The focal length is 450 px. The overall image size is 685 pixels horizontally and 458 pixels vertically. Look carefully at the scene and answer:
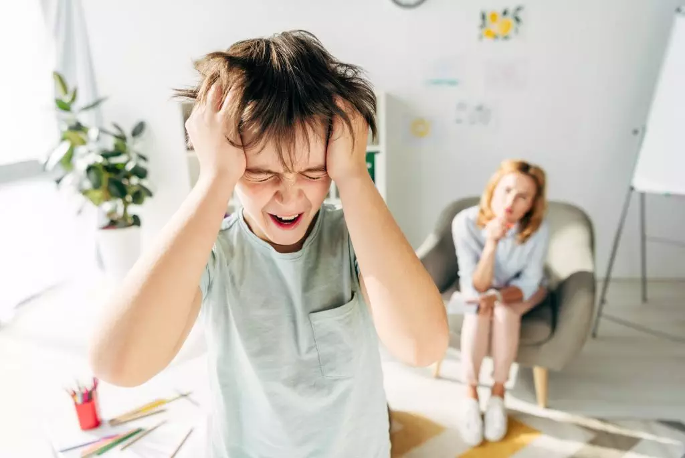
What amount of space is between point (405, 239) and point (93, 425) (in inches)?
58.3

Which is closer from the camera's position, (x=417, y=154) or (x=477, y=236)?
(x=477, y=236)

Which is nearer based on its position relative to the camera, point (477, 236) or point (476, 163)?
point (477, 236)

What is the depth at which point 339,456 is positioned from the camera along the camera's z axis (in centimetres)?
74

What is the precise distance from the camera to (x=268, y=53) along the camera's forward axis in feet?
1.84

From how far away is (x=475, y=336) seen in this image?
1803 millimetres

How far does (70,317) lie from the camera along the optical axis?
261 cm

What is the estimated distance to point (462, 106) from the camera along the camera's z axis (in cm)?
276

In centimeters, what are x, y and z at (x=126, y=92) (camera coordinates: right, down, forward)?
(-138, -87, 285)

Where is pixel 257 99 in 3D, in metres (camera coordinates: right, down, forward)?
(-0.10, -0.16, 0.54)

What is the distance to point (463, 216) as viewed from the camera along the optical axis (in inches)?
76.6

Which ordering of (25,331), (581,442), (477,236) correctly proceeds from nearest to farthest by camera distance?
(581,442)
(477,236)
(25,331)

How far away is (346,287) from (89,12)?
293 centimetres

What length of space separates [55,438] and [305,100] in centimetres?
157

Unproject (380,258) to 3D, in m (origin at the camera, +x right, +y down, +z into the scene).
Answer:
(0.05, 0.04, 0.56)

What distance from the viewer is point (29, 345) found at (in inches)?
92.5

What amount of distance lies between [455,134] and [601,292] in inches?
52.0

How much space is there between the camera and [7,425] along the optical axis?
176 centimetres

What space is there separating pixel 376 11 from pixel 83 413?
2481 mm

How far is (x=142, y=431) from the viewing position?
57.6 inches

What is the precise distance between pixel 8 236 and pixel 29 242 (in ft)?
0.48

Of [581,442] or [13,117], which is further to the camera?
[13,117]

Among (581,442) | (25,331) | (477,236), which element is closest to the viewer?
(581,442)
